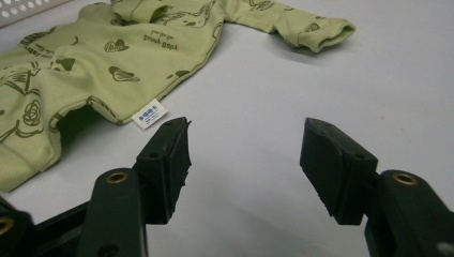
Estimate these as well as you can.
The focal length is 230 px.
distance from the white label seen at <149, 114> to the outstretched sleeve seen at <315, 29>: 18.5cm
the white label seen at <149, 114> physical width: 2.5cm
